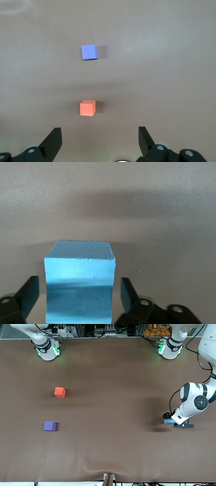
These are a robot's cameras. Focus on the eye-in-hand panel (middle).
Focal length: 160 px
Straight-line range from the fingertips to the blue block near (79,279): 4.7 centimeters.
